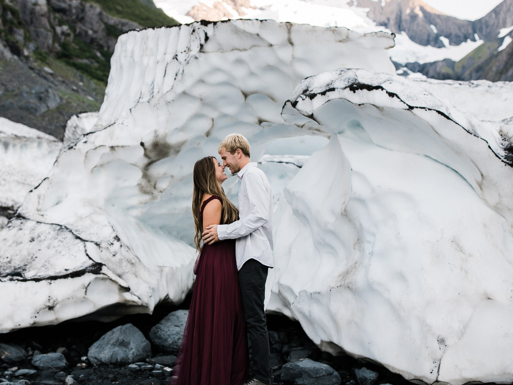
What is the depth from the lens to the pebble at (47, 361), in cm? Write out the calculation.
Opposite edges: (31, 361), (67, 362)
Actual size parallel to the image plane ≈ 31.0 cm
Apparent size = √((67 - 31)² + (362 - 361)²) = 36 px
Focal length ≈ 490 px
Distance from the camera = focal length · actual size / apparent size = 490 · 31.0 / 36 = 421.9 cm
